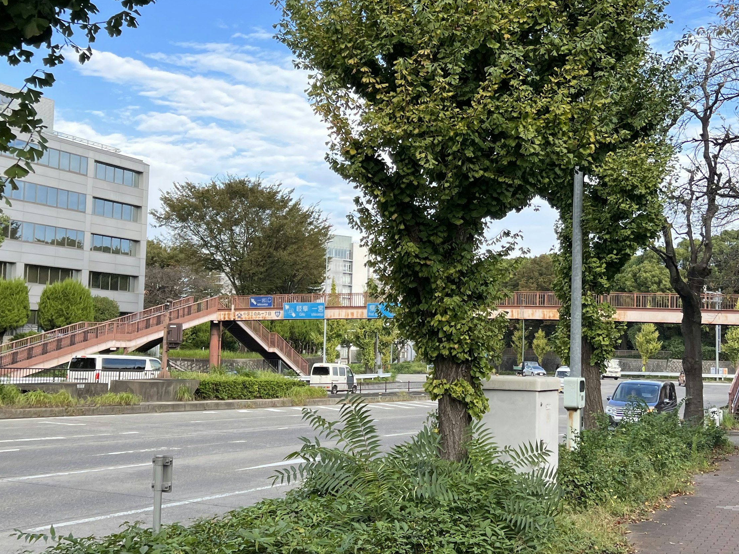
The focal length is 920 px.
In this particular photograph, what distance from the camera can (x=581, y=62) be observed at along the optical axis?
9.04 metres

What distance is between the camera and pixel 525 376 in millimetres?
9794

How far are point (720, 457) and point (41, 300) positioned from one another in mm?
48261

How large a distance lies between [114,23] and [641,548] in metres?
6.69

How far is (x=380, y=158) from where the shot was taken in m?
8.79

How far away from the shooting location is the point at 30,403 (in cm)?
2649

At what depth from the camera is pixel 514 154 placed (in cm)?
836

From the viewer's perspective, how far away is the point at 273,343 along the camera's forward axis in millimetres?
56274

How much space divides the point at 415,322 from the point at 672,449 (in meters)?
6.18

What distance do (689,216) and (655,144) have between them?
448 cm

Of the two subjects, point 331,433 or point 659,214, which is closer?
point 331,433

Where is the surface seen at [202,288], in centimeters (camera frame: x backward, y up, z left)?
(-7116, -85, 1249)

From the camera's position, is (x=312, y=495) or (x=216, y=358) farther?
(x=216, y=358)

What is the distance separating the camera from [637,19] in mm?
12202

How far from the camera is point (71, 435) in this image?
20245 millimetres

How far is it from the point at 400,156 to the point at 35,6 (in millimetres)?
5055

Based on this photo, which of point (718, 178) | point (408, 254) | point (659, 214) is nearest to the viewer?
point (408, 254)

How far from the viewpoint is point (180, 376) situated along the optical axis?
3793 cm

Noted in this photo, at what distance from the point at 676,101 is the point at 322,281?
57578 mm

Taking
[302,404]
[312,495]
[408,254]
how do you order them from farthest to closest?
[302,404] → [408,254] → [312,495]

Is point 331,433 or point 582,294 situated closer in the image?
point 331,433

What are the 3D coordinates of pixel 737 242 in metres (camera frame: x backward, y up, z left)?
(-19.49, 0.75, -8.04)

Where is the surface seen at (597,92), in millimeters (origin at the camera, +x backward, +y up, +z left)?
(-9016, 1845, -2276)
